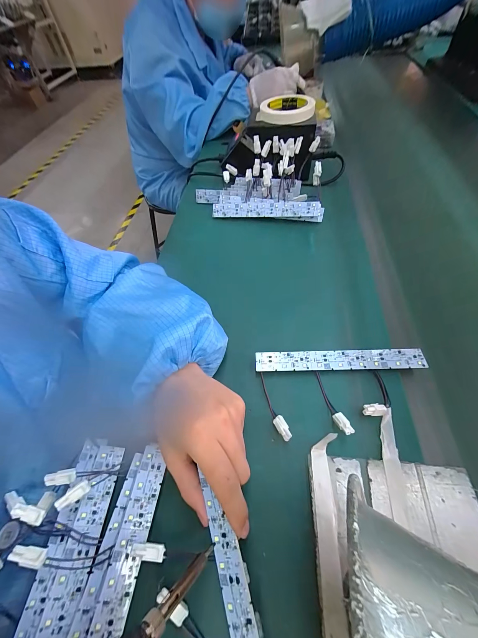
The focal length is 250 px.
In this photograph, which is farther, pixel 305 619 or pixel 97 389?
pixel 97 389

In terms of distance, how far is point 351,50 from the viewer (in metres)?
0.71

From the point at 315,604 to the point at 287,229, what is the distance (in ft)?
1.47

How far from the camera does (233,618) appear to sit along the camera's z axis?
0.574 feet

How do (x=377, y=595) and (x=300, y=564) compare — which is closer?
(x=377, y=595)

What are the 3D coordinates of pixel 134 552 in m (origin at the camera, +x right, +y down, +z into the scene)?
(-0.086, 0.192, 0.204)

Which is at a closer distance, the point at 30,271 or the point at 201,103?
the point at 30,271

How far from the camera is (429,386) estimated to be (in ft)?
1.48

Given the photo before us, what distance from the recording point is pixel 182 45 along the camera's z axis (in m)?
0.70

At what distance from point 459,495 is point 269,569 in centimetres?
18.0

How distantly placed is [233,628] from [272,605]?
0.119 feet

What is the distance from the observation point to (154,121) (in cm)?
73.4

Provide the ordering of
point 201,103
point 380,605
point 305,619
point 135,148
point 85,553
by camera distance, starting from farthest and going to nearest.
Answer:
point 135,148
point 201,103
point 85,553
point 305,619
point 380,605

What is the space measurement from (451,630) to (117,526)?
9.27 inches

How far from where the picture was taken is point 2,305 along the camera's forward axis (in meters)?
0.23

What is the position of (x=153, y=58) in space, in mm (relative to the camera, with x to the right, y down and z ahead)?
(-248, -755, 718)

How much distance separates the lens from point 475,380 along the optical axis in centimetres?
41.6

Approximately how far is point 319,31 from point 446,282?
728 mm

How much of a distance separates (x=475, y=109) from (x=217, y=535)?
3.019 ft

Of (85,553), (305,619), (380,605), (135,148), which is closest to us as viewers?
(380,605)

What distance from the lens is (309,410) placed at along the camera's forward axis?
27.0 cm

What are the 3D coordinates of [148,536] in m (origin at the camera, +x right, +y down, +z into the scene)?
(-0.078, 0.187, 0.213)

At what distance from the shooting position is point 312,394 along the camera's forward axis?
28.0 centimetres
